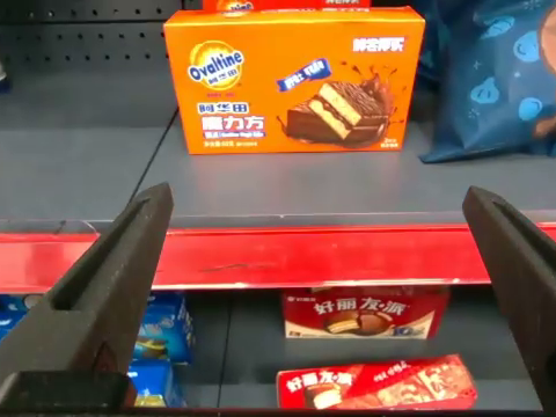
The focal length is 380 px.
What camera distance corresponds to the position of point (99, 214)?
257 millimetres

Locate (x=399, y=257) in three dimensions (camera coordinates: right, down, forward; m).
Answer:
(0.079, 0.032, 0.247)

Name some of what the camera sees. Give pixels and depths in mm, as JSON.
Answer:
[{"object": "orange box", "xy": [294, 79], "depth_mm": 276}]

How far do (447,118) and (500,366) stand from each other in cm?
49.6

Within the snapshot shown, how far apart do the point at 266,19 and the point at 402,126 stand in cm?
12.9

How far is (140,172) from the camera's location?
0.296 meters

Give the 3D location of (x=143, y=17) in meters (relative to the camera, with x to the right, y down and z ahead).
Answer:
(-0.160, -0.227, 0.455)

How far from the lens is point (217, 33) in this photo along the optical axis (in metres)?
0.261

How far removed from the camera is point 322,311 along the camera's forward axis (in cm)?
60.9

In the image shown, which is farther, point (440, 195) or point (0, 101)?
point (0, 101)

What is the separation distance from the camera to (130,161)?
309 mm

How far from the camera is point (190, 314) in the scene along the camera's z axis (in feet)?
2.269

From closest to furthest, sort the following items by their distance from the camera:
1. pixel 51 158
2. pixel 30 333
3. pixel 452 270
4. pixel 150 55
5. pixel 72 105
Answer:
1. pixel 30 333
2. pixel 452 270
3. pixel 51 158
4. pixel 72 105
5. pixel 150 55

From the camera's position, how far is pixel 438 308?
592 millimetres

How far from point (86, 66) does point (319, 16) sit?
1.164 feet

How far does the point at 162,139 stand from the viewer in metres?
0.338

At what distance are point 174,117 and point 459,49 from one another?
25.9 cm
